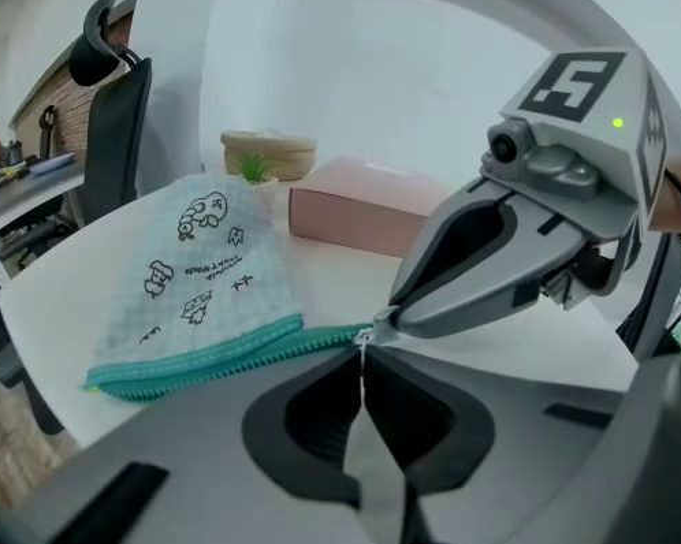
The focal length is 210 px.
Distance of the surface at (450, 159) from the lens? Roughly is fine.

about 51 cm

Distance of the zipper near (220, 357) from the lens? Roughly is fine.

about 11 cm

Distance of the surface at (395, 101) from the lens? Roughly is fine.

about 44 cm

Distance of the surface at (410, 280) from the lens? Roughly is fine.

about 12 cm

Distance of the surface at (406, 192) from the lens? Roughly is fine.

about 26 cm

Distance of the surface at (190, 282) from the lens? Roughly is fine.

about 13 cm

